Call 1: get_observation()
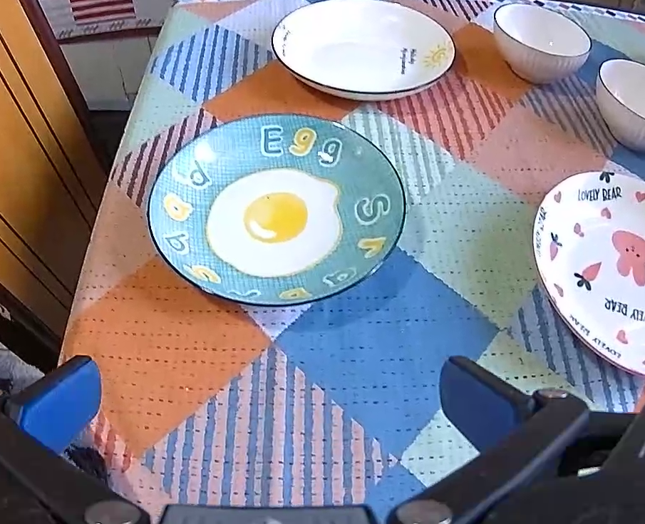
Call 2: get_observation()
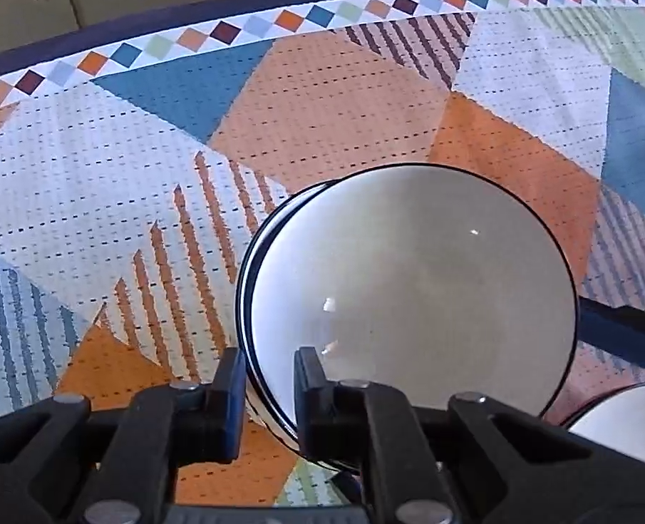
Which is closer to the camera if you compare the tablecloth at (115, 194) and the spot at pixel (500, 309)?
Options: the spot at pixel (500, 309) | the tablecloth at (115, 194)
the spot at pixel (500, 309)
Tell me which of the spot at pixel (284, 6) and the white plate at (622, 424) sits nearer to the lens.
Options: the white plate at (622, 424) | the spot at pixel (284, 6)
the white plate at (622, 424)
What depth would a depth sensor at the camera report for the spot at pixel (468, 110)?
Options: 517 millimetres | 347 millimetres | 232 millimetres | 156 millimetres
347 millimetres
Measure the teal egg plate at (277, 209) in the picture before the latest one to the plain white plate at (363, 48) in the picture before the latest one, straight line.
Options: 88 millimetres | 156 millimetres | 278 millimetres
278 millimetres
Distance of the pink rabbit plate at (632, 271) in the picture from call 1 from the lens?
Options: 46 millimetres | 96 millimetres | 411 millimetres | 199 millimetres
411 millimetres
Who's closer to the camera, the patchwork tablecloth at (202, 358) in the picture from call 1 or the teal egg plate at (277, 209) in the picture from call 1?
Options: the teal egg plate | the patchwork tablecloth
the patchwork tablecloth
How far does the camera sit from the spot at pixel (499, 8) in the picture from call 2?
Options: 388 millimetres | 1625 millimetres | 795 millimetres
388 millimetres
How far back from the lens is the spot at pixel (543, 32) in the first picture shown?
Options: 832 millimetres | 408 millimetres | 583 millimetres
583 millimetres
